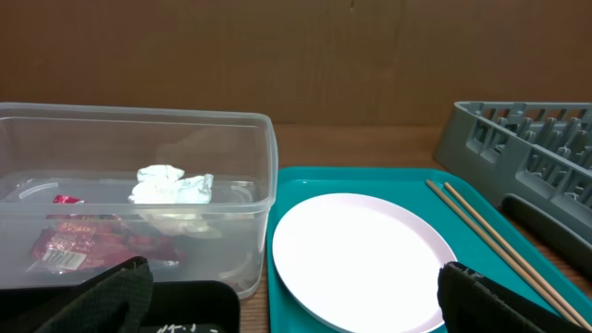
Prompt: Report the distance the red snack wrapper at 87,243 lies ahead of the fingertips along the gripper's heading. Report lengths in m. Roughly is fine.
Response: 0.11m more.

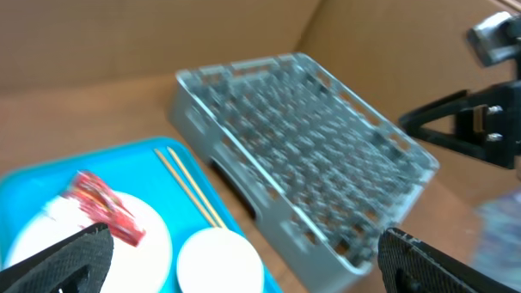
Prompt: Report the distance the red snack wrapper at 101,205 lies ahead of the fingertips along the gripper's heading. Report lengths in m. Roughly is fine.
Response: 0.25m more.

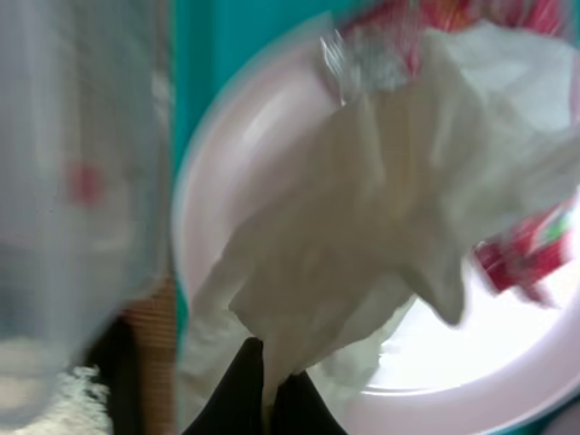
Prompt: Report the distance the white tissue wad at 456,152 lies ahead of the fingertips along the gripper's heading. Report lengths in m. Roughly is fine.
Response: 0.08m more.

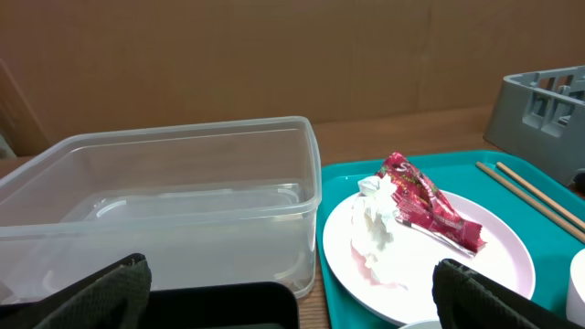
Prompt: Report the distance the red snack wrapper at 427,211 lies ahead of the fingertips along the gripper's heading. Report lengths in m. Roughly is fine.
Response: 0.20m more.

